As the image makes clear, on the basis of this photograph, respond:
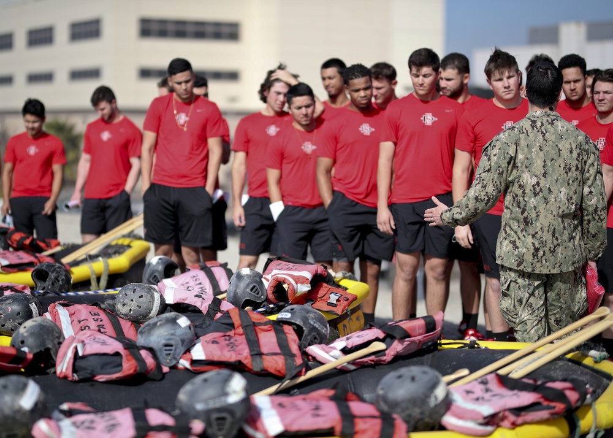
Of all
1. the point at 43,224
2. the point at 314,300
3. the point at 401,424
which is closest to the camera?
the point at 401,424

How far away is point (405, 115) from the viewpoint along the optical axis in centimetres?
613

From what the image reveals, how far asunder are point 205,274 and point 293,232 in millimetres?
1403

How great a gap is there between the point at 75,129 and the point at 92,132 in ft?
123

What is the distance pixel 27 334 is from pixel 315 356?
1.76 m

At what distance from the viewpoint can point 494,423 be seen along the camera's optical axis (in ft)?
11.6

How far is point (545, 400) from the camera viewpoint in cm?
361

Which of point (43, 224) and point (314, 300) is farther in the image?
point (43, 224)

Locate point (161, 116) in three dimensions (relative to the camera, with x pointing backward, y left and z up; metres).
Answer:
(-7.60, 1.57, 1.11)

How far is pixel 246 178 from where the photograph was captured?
8.51 metres

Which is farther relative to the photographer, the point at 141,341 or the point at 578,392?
the point at 141,341

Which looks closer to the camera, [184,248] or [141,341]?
[141,341]

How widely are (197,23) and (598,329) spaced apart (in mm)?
42525

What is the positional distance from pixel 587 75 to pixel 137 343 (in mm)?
5062

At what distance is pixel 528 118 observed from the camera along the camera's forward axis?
4.27 metres

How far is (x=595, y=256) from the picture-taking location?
4.50m

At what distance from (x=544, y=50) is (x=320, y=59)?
66.0 feet

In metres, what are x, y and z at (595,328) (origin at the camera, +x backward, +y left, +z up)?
(-4.13, -1.70, -0.64)

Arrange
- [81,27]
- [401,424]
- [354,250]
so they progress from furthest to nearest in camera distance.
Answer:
1. [81,27]
2. [354,250]
3. [401,424]

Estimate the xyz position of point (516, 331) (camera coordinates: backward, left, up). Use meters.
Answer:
(-4.56, -1.37, -0.73)

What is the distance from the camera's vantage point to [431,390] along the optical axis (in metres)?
3.45

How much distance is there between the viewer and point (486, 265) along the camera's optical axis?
18.6 feet

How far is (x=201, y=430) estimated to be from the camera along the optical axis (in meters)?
3.21
